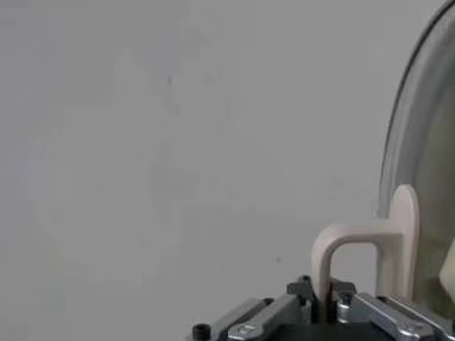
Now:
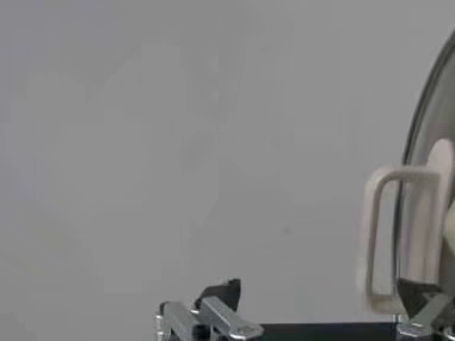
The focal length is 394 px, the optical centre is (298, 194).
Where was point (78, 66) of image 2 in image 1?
[44, 99]
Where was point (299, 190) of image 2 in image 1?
[291, 213]
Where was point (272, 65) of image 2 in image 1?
[251, 80]
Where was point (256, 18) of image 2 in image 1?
[228, 31]
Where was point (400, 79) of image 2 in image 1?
[392, 84]
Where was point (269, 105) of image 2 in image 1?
[251, 125]
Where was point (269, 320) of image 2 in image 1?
out of view
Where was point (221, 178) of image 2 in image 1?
[207, 206]
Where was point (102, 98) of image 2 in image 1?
[73, 131]
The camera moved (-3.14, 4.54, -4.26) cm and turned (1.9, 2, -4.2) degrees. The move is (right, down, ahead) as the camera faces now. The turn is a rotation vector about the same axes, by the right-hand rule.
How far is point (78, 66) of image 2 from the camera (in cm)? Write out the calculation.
Match in image 1: (44, 99)
Lens distortion: small
Without the rotation = (44, 99) rotated by (-1.9, -2, 4.2) degrees = (34, 92)
Disparity in x = 34 - 78 = -44 px
Pixels from centre = 34 - 298 = -264 px
Depth = (focal length × move right - pixels from centre × move ahead) / disparity = (394 × (-3.14) - (-264) × (-4.26)) / (-44) = (-1237.16 - 1124.64) / (-44) = -2361.8 / (-44) = 53.7 cm
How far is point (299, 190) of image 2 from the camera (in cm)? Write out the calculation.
Match in image 1: (291, 213)
Lens distortion: small
Without the rotation = (291, 213) rotated by (-1.9, -2, 4.2) degrees = (275, 225)
Disparity in y = 225 - 190 = 35 px
Pixels from centre = 225 - 194 = 31 px
Depth = (focal length × move down - pixels from centre × move ahead) / disparity = (394 × 4.54 - 31 × (-4.26)) / 35 = (1788.76 - (-132.06)) / 35 = 1920.82 / 35 = 54.9 cm
